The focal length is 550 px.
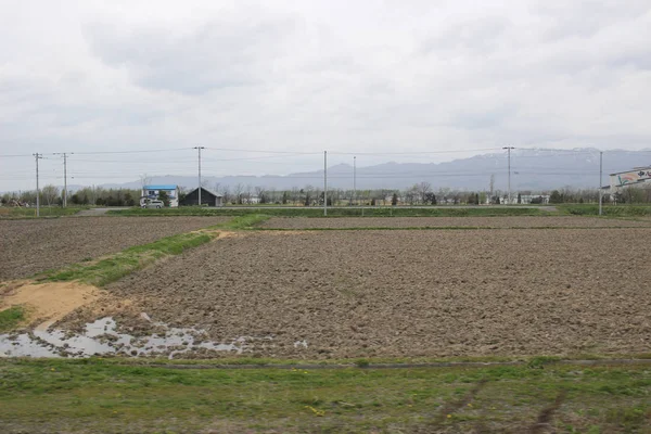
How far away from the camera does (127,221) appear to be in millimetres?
45094

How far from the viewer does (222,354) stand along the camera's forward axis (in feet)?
29.3

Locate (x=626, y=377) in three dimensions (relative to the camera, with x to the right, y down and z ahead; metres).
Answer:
(3.86, 2.05, 7.01)

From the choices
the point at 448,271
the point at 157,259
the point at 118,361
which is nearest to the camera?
the point at 118,361

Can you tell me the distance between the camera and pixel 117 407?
5.96 metres

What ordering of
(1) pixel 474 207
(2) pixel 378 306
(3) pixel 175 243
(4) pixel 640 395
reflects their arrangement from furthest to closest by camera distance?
(1) pixel 474 207, (3) pixel 175 243, (2) pixel 378 306, (4) pixel 640 395

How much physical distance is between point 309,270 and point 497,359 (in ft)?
33.9

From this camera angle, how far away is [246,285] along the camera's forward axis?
15.3 metres

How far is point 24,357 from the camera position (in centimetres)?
858

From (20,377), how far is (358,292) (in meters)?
8.38

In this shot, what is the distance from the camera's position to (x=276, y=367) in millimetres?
8078

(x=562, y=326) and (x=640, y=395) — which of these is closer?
(x=640, y=395)

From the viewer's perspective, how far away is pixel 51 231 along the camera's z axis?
34.3 meters

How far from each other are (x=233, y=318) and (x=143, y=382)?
445 centimetres

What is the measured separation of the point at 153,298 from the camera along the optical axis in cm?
1362

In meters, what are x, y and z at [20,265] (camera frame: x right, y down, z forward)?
(-10.60, 1.68, 18.97)

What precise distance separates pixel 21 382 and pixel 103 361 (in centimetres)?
134

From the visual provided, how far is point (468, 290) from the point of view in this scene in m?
14.2

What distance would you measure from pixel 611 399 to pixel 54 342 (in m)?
8.90

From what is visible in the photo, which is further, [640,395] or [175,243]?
[175,243]

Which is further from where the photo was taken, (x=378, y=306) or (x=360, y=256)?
(x=360, y=256)

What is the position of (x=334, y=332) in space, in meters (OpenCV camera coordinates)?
(0.17, 2.15, 10.19)

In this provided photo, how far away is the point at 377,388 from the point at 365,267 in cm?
1195
